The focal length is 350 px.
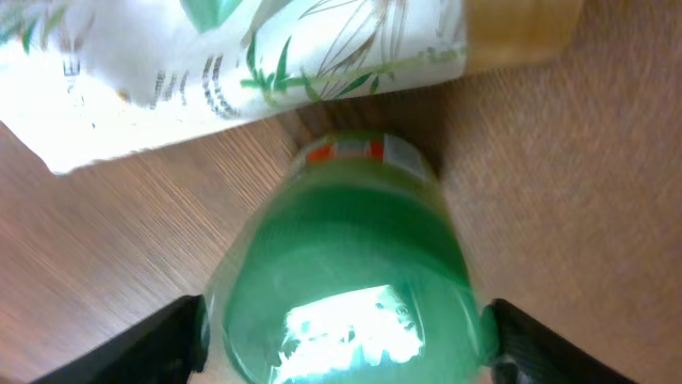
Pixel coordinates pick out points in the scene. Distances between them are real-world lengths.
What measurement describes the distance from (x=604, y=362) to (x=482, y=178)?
13.6 centimetres

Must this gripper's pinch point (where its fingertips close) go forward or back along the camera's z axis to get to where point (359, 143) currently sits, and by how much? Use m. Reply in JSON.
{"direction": "forward", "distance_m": 0.029}

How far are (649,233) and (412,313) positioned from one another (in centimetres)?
14.4

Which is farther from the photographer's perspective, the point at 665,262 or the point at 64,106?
the point at 665,262

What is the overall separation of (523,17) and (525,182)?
0.084 m

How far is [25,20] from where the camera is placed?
111mm

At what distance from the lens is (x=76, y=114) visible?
4.47 inches

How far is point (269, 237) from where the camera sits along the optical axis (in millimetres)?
84

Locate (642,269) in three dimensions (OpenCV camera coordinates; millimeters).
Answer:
(144, 37, 163)

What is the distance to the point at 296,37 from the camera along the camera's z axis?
3.57 inches

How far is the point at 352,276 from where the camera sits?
3.07 inches

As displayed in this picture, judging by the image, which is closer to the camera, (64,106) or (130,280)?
(64,106)

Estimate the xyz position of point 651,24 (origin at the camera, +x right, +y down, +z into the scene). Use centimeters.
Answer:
(11.1, -5.9, 12.1)

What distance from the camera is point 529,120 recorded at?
13.9 cm

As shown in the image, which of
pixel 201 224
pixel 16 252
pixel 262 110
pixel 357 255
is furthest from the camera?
pixel 16 252

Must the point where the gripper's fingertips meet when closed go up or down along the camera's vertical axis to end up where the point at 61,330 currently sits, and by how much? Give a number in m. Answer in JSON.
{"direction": "down", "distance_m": 0.055}

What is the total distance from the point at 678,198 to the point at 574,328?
8.0cm

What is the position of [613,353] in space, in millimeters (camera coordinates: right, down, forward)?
(150, 88, 186)

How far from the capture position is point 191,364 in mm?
91

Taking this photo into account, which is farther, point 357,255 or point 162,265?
point 162,265

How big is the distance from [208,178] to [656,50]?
7.37 inches

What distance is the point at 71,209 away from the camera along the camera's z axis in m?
0.180

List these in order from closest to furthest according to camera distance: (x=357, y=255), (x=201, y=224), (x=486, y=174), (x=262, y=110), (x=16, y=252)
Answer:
(x=357, y=255), (x=262, y=110), (x=486, y=174), (x=201, y=224), (x=16, y=252)

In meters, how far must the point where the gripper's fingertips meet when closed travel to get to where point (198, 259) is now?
0.118

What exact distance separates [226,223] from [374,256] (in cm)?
11.6

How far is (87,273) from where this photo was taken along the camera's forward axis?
0.199 m

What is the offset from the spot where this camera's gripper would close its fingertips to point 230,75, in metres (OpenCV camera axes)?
(-0.030, -0.067, 0.003)
